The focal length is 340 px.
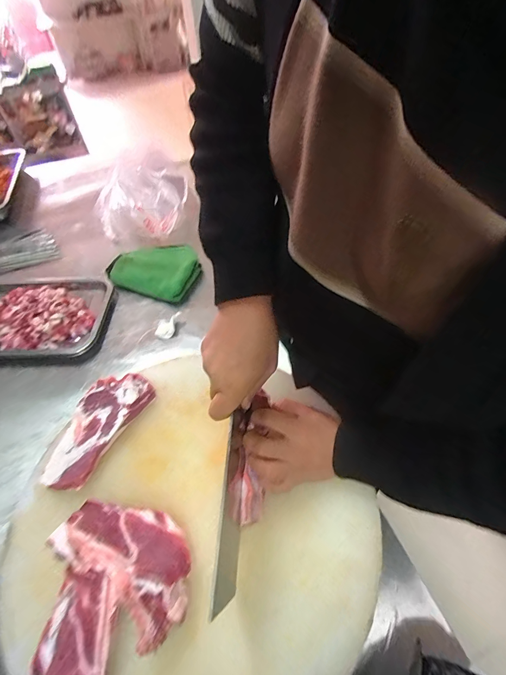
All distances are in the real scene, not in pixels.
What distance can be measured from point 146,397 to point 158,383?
0.102ft

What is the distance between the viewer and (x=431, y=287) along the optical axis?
0.679ft

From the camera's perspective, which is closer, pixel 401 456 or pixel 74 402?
pixel 401 456

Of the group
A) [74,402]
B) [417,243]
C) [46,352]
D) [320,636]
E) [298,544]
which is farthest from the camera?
[46,352]

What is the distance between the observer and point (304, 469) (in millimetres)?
403

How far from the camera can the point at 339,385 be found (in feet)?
1.420

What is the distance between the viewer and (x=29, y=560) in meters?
0.407

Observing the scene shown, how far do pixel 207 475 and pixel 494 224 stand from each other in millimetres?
416

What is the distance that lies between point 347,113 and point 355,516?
16.21 inches

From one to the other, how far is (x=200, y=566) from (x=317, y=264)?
1.171 feet

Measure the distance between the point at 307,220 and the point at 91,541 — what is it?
0.402 m

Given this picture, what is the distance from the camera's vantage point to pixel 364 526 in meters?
0.402

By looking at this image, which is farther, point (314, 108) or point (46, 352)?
point (46, 352)

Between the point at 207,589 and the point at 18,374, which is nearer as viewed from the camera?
the point at 207,589

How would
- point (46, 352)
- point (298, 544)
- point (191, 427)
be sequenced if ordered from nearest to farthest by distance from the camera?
point (298, 544), point (191, 427), point (46, 352)

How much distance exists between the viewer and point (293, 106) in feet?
0.751

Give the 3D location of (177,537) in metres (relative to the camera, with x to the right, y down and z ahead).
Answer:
(-0.085, 0.225, 0.380)

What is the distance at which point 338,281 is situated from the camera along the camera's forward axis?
0.915 feet

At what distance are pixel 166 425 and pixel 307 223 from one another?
0.366m

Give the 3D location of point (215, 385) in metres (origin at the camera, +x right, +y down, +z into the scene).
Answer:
(-0.039, 0.050, 0.356)

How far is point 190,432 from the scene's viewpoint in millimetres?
494

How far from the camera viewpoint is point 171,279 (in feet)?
2.317

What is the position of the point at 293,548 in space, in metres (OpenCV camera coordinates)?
(0.048, 0.244, 0.393)
